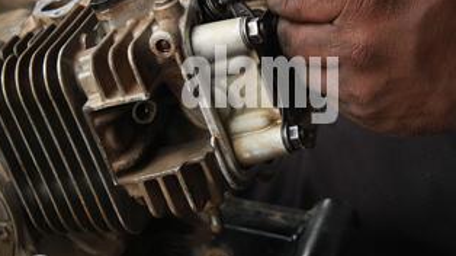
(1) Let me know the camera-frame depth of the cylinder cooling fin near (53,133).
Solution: 72.5 cm
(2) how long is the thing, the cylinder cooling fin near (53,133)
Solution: 12.0 cm
